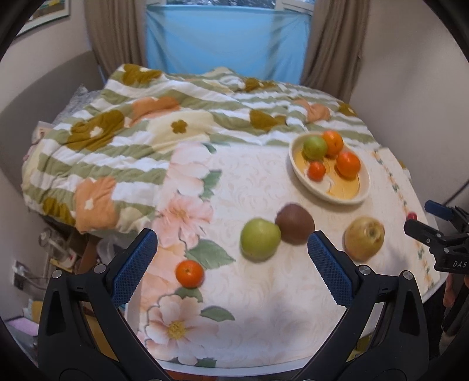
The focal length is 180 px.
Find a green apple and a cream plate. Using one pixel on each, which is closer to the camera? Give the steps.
Green apple: at (261, 236), depth ≈ 21.6 cm
Cream plate: at (363, 189), depth ≈ 30.7 cm
Depths: 21.6 < 30.7
Closer to the camera: green apple
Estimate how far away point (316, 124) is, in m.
0.85
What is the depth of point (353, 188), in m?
0.33
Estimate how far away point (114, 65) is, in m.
0.98
